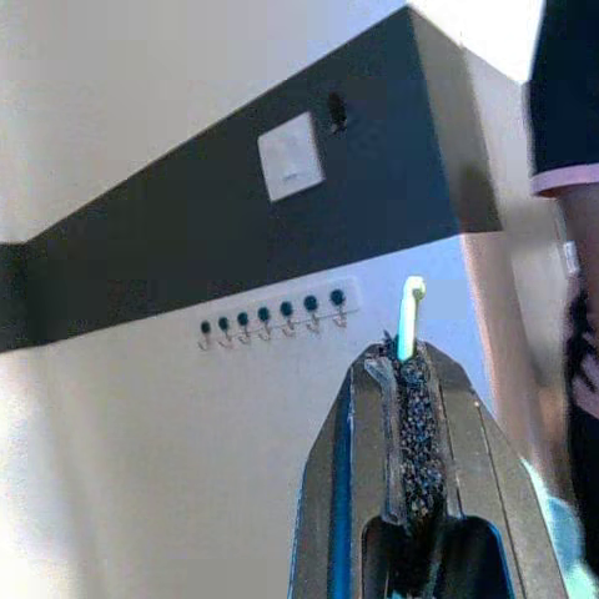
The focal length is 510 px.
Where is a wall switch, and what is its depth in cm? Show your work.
Position in the image: (291, 155)
Edge pixels: (282, 124), (297, 192)
Size in the image = sqrt((297 - 282)**2 + (192 - 124)**2) = 70 px
Physical size ~ 7.9 cm
Depth = focal length * physical size / size in the image = 510 * 7.9 / 70 = 57.6 cm
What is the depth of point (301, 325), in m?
0.58
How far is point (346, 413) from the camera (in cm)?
8.3
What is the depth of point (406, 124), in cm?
48.1
